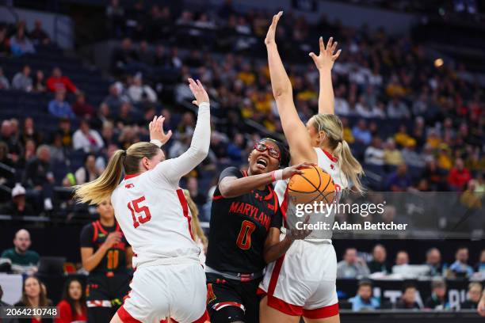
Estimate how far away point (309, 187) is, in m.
5.25
